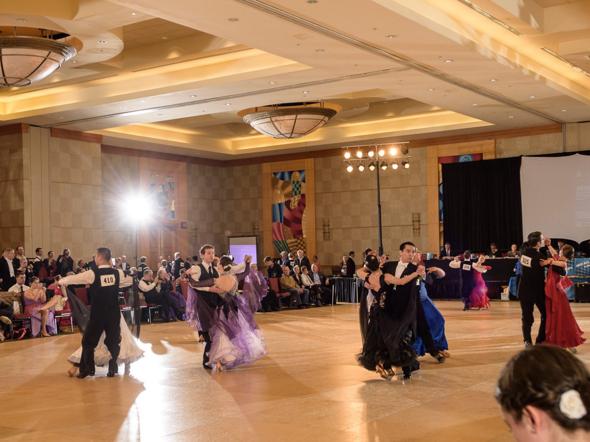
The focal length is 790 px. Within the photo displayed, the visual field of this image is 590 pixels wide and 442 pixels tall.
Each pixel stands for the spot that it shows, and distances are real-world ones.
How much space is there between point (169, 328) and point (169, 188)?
9.15 metres

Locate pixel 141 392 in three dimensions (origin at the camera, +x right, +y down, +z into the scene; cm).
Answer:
(-146, 164, 747)

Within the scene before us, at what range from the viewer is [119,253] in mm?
21001

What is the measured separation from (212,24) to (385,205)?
1226 centimetres

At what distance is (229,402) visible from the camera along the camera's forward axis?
6819mm

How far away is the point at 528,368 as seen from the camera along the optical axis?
5.49 feet

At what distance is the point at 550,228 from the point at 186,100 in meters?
9.53

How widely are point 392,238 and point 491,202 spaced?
123 inches

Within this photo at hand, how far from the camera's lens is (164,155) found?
22.4 meters

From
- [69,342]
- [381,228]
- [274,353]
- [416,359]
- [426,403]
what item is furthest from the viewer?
[381,228]

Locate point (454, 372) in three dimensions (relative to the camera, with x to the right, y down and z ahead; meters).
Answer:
(1.63, 1.55, 7.96)

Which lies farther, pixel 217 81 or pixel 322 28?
pixel 217 81

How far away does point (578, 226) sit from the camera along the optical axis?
18.7 m

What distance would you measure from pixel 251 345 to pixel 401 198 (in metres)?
13.2

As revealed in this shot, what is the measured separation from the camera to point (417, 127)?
66.4 feet

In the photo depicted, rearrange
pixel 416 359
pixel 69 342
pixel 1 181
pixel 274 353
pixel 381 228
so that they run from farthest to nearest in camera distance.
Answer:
pixel 381 228, pixel 1 181, pixel 69 342, pixel 274 353, pixel 416 359

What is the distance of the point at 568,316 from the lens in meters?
8.99

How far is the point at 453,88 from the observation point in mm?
14355

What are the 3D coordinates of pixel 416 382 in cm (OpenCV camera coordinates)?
(116, 155, 744)

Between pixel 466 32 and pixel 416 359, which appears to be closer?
pixel 416 359

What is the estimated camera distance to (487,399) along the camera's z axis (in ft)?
21.2

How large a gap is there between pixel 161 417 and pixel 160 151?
16.5 m
